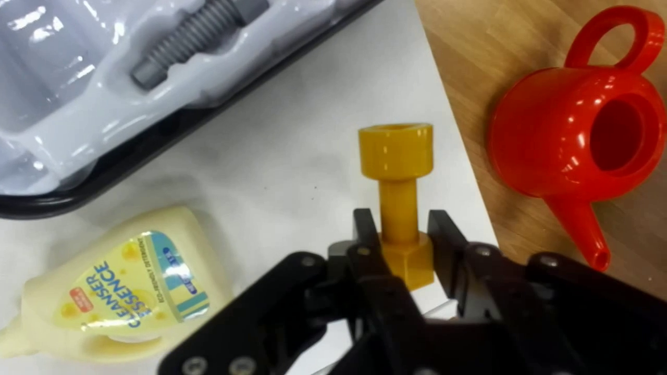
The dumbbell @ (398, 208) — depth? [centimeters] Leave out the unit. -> 15.5
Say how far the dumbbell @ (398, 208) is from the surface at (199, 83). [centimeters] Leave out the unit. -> 8.8
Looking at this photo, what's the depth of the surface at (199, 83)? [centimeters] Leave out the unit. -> 13.1
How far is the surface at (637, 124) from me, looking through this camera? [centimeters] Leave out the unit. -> 27.2
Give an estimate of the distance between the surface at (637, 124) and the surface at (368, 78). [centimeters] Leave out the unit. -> 21.2
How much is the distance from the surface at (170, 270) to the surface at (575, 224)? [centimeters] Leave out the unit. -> 27.5
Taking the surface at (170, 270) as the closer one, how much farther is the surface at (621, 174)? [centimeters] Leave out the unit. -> 10.8
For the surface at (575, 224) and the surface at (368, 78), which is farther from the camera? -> surface at (575, 224)
